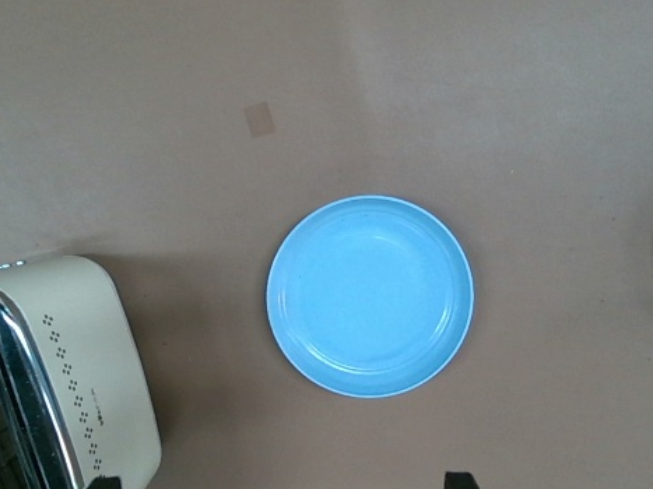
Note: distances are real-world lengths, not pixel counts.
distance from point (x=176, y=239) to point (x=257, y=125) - 5.5 inches
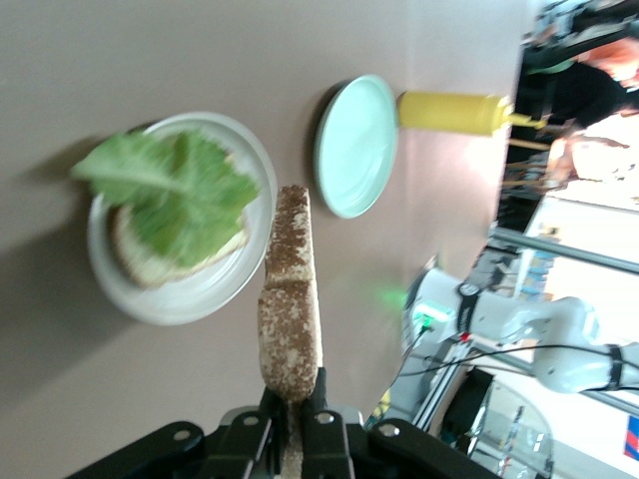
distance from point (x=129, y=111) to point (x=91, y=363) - 8.8 inches
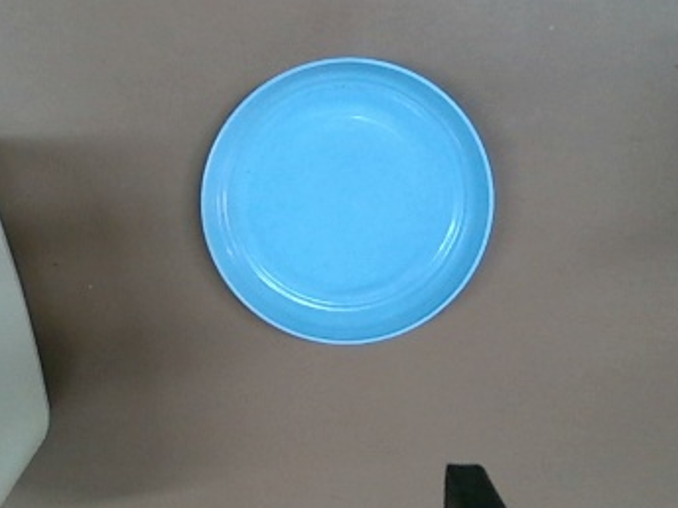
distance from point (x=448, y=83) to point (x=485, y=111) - 1.3 inches
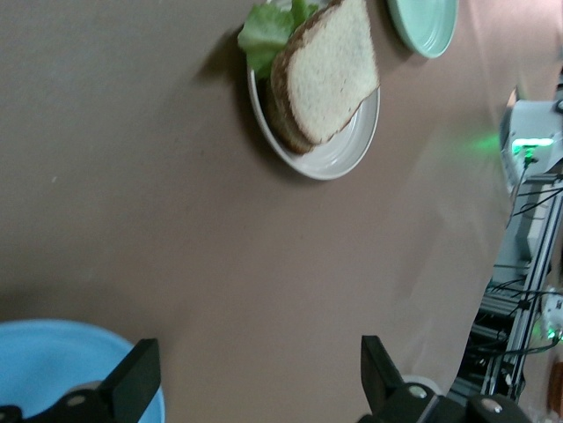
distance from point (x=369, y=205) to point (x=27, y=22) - 15.7 inches
